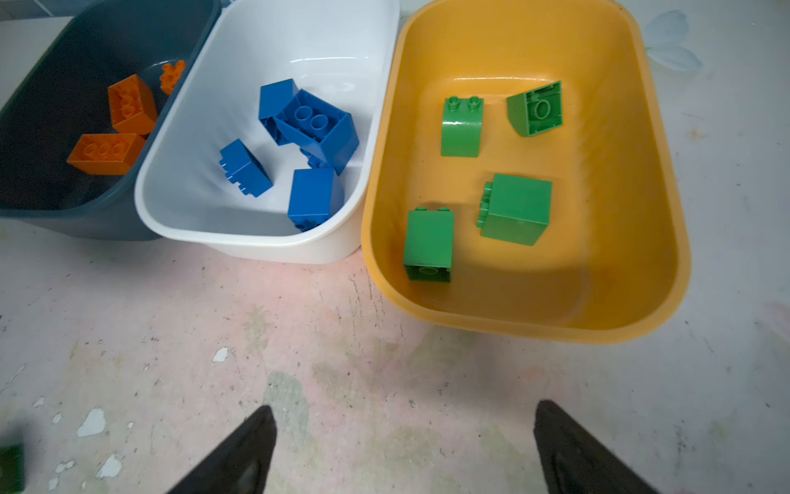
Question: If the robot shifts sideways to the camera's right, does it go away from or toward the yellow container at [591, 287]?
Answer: toward

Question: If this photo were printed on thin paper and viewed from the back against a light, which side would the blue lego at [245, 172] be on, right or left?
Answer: right

